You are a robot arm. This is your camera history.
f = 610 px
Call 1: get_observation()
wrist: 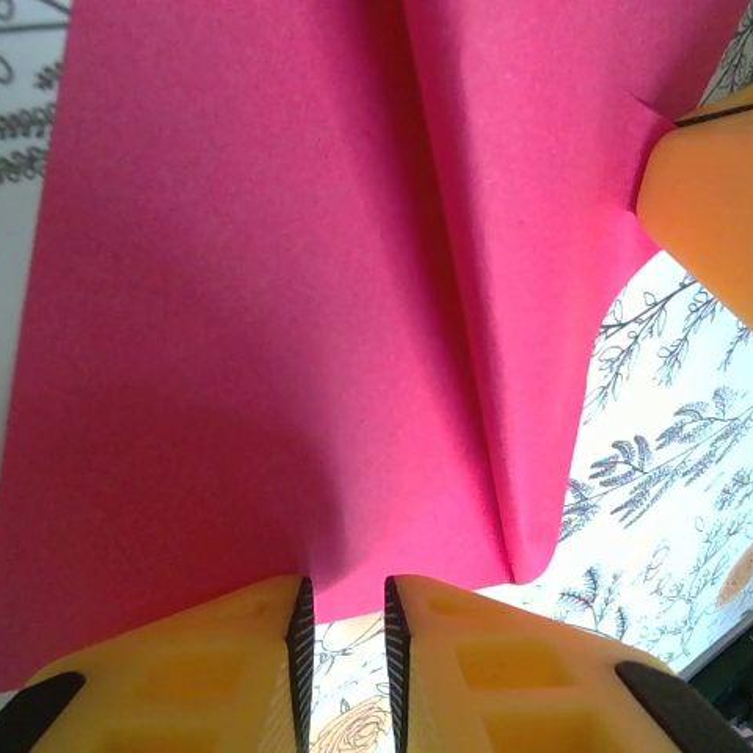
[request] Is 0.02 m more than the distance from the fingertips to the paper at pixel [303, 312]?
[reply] no
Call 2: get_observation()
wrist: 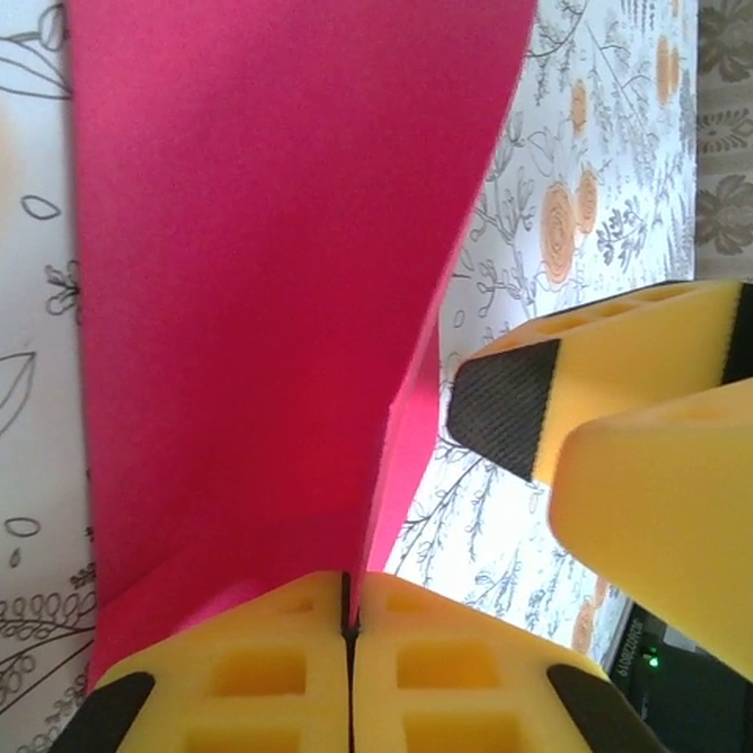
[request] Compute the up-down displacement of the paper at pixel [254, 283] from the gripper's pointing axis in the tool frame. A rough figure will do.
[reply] 0.04 m up
